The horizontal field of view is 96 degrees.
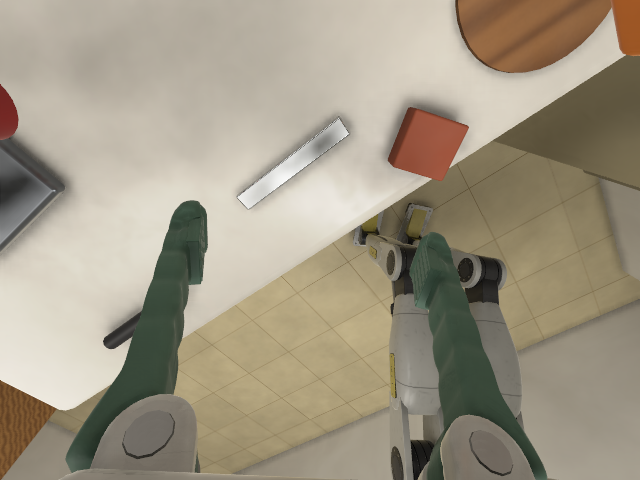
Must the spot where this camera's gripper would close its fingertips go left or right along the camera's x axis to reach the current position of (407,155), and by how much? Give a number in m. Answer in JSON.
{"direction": "right", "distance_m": 0.064}

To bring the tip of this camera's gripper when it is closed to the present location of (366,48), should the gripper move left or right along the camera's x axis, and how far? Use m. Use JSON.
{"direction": "right", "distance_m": 0.034}

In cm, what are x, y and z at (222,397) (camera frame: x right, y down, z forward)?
(-61.3, 99.0, 181.4)

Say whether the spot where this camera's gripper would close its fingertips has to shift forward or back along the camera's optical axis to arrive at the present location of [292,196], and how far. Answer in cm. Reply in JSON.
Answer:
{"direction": "forward", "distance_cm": 5.8}

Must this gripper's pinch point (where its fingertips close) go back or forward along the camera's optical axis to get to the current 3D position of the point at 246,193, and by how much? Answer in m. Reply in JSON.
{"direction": "forward", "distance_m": 0.050}

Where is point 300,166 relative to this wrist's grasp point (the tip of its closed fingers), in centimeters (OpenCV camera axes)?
(-1.1, -5.5, 4.1)

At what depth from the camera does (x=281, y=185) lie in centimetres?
22.4

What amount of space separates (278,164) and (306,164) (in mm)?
21

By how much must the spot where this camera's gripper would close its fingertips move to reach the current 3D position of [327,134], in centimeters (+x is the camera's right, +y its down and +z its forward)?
(0.9, -7.6, 3.0)

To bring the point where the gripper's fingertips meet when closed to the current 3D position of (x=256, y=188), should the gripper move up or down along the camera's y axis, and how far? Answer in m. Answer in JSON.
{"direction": "up", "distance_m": 0.040}

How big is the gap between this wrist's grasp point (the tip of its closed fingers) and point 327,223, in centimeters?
7.2

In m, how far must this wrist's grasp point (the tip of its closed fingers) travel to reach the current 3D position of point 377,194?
0.086

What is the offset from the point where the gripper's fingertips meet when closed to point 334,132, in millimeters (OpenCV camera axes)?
(14, -77, 30)

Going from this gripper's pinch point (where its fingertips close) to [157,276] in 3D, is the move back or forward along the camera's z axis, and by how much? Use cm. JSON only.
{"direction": "back", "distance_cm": 6.8}

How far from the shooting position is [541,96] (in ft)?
0.668

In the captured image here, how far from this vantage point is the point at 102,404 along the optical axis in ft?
0.216

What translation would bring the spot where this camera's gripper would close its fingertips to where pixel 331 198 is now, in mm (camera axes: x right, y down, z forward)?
(13, -34, 60)

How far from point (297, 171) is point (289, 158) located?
11mm

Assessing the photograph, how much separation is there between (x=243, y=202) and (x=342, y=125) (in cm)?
9.6

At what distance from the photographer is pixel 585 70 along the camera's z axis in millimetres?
197
